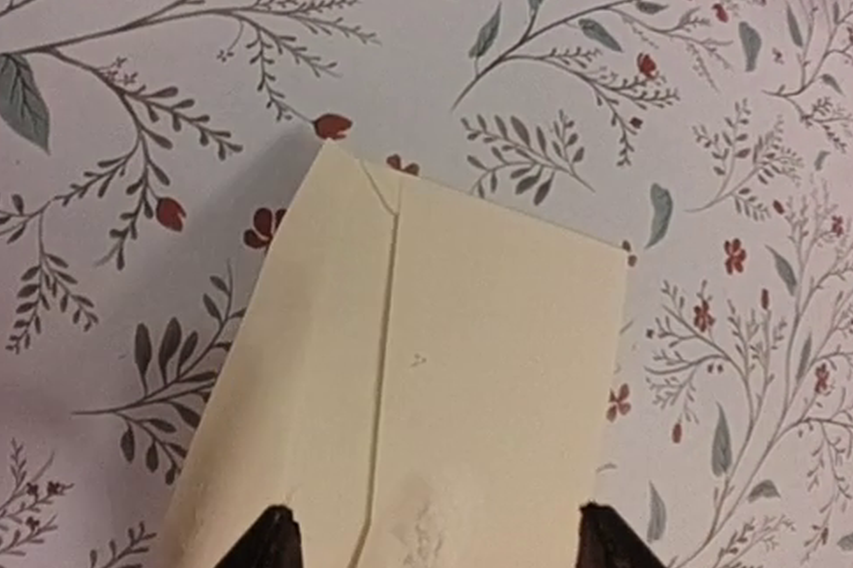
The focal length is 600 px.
**Give the straight-line distance between the envelope at (409, 396) and the tool tip. Tell me briefly.**
Looks like 8.7 centimetres.

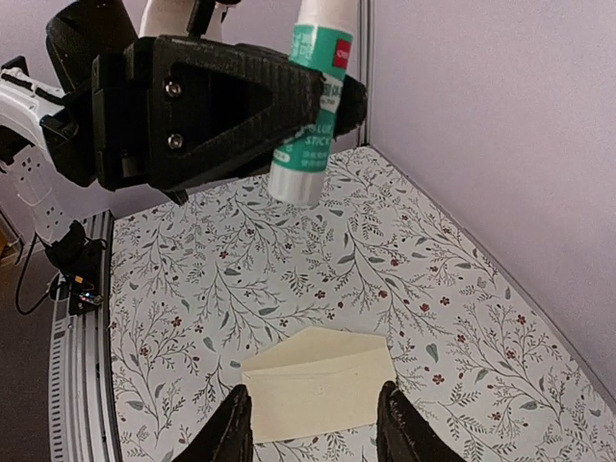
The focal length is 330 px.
**Give the straight-line distance between the glue stick at (325, 23) and the tool tip. Tell me briefly.**
Looks like 11.5 centimetres.

